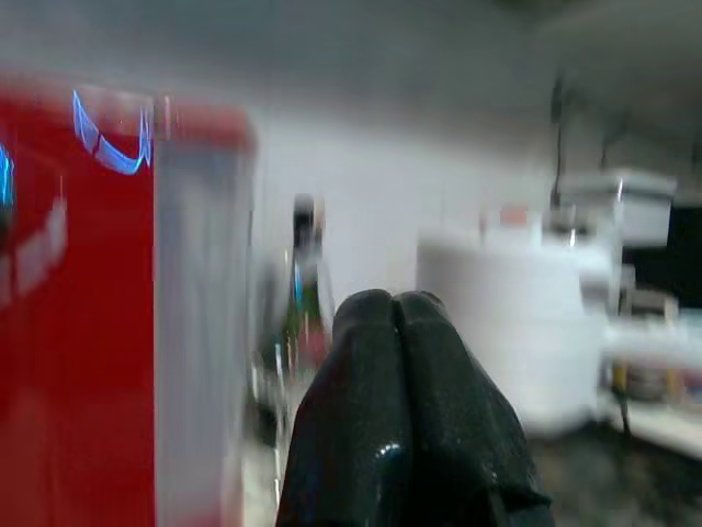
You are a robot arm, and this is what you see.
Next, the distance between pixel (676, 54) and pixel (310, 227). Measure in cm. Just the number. 87.8
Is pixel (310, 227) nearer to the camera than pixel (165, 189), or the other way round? pixel (165, 189)
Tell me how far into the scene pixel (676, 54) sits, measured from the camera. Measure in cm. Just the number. 86.2
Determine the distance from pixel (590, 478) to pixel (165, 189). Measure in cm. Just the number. 44.8
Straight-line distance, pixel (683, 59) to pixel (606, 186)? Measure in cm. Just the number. 34.3
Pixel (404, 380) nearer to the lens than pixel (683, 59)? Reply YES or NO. YES
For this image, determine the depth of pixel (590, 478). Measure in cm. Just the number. 42.2
